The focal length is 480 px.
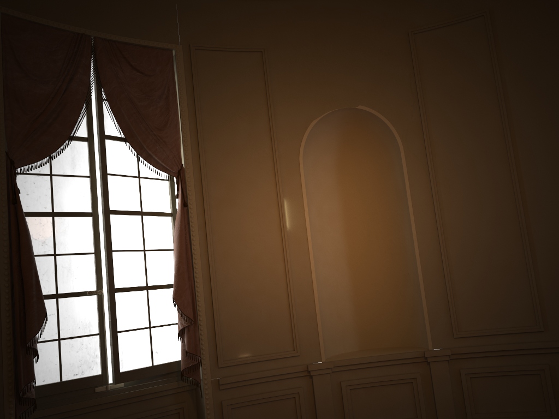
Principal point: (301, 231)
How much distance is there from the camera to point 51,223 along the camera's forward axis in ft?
12.1

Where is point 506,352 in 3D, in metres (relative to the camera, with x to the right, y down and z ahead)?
(1.69, 1.00, 4.01)

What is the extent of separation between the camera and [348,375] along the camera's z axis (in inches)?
165

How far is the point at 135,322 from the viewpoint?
384 cm

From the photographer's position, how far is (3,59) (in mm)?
3434

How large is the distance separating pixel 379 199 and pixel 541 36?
76.5 inches

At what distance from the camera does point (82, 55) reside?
382 centimetres

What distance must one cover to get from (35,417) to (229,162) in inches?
95.3

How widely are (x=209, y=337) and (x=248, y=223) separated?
3.34 feet

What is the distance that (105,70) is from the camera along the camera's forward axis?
3900 millimetres

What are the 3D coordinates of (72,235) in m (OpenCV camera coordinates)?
(-1.77, 0.03, 3.75)

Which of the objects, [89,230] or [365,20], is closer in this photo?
[89,230]

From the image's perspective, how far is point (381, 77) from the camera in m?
4.49

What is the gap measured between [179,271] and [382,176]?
214 centimetres

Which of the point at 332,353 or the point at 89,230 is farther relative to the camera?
the point at 332,353

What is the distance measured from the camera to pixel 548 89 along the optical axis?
4023mm

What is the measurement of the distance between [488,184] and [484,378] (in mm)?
1643

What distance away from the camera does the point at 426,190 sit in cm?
432

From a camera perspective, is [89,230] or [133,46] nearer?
[89,230]

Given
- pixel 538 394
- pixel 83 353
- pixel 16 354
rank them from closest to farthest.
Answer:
1. pixel 16 354
2. pixel 83 353
3. pixel 538 394

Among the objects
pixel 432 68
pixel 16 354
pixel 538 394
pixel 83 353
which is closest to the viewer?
pixel 16 354

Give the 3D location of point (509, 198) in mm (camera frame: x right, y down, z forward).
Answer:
(1762, -280, 4106)

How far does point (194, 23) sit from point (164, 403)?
3305 mm
